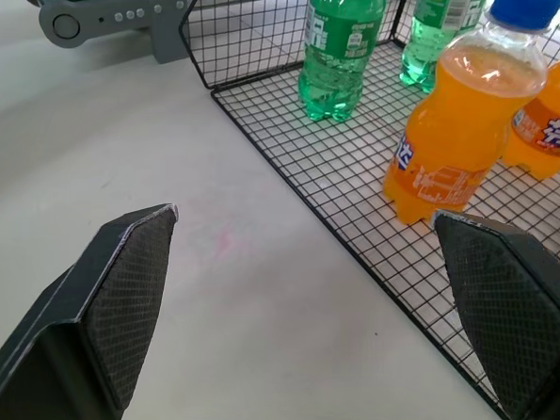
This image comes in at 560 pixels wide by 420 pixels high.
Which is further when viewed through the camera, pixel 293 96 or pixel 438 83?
pixel 293 96

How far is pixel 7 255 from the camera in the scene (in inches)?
9.83

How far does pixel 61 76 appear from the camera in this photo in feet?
1.27

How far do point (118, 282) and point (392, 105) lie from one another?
15.13 inches

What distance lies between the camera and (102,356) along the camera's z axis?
2.42 inches

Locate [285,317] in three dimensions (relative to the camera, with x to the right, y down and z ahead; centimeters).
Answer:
(0.3, 6.9, 23.9)

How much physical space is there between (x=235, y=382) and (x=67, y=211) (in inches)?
7.14

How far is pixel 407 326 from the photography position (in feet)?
0.80

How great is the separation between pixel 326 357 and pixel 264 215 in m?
0.12

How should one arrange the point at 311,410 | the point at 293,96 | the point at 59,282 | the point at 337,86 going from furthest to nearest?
the point at 293,96 > the point at 337,86 > the point at 311,410 > the point at 59,282

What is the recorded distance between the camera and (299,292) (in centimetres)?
25.1

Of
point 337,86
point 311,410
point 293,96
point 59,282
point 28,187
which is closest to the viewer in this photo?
point 59,282

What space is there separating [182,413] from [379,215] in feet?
0.65

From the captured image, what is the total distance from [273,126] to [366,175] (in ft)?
0.34

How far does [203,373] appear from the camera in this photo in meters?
0.21

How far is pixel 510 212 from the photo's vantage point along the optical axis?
0.31m

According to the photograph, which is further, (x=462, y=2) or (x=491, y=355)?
(x=462, y=2)

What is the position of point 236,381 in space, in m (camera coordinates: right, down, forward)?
(-0.025, 0.098, 0.212)

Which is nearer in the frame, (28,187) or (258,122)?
(28,187)

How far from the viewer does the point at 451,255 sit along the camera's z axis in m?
0.10

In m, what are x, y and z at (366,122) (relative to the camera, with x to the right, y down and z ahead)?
(0.087, -0.088, 0.377)

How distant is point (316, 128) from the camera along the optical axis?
0.36 m

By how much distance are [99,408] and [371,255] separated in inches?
9.14
